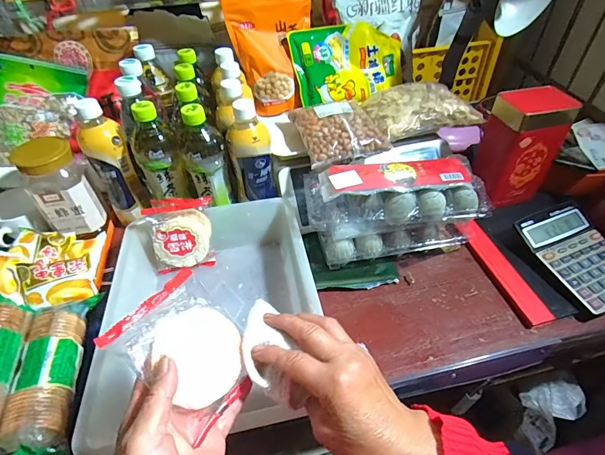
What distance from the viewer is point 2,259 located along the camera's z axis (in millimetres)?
486

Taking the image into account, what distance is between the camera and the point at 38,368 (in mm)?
409

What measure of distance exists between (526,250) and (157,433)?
542mm

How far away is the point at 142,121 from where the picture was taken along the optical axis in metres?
0.514

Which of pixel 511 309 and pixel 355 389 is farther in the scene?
pixel 511 309

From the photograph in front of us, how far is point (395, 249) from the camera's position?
546 millimetres

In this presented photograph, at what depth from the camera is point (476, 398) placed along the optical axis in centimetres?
54.4

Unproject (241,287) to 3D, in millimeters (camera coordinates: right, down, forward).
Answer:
(-89, 89, 539)

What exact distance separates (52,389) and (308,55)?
0.628 metres

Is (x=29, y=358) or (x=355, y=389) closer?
(x=355, y=389)

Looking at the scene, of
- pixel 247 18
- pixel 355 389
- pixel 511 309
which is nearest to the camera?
pixel 355 389

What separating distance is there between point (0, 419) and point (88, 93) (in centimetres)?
53.9

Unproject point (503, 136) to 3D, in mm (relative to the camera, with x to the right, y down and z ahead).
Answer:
(313, -140, 552)

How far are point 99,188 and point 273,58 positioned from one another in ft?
1.251

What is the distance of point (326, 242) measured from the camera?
54.4cm

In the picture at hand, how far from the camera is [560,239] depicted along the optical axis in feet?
1.774

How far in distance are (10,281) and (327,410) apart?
0.459 metres

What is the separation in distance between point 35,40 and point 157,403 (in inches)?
28.16

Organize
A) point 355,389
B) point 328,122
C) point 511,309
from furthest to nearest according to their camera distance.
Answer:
point 328,122, point 511,309, point 355,389

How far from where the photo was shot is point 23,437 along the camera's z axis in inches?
14.54

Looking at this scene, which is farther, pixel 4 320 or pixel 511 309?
pixel 511 309

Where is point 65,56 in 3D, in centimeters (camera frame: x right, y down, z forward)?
(-42.5, -30.5, 66.9)

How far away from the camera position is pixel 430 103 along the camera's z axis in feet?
2.091
